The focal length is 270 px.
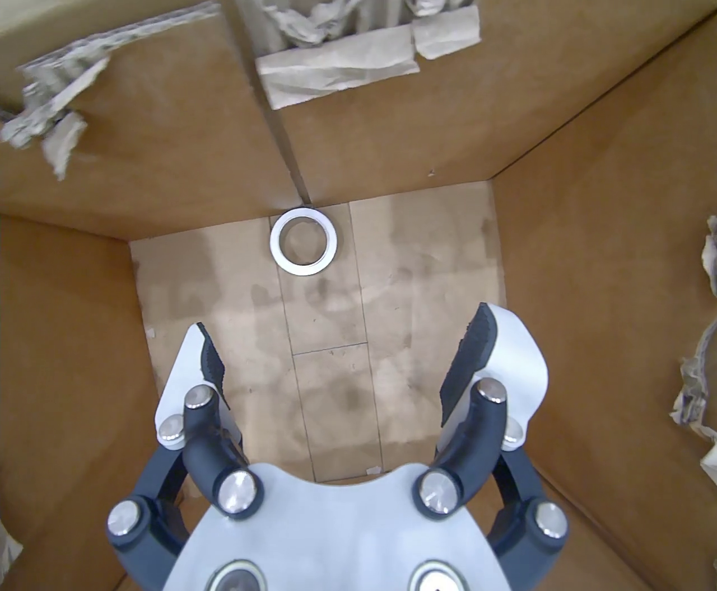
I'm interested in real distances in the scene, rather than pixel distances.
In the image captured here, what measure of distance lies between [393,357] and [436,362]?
35 mm

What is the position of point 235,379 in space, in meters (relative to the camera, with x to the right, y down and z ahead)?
(-0.096, 0.066, 0.219)

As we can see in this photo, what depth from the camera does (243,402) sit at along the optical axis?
22.1cm

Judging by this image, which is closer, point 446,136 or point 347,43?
point 347,43

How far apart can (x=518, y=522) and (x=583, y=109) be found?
16.5 centimetres

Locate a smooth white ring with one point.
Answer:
(303,240)

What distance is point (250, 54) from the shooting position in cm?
7.1

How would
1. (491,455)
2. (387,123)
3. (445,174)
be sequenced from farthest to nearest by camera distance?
(445,174) → (387,123) → (491,455)

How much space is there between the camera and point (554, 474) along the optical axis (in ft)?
0.57

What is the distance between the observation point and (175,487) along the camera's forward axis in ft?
0.24

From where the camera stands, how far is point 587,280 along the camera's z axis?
0.13 m

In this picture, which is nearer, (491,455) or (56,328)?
(491,455)

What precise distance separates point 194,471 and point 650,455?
0.17 meters

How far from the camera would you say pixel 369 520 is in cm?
5.3

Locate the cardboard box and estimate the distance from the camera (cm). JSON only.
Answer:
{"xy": [587, 195], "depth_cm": 12.3}

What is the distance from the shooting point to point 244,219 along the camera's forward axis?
207mm

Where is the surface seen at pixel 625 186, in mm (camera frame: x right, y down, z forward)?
(111, -46, 103)

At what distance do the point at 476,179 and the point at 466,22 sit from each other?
5.85 inches

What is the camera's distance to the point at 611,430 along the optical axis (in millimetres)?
125
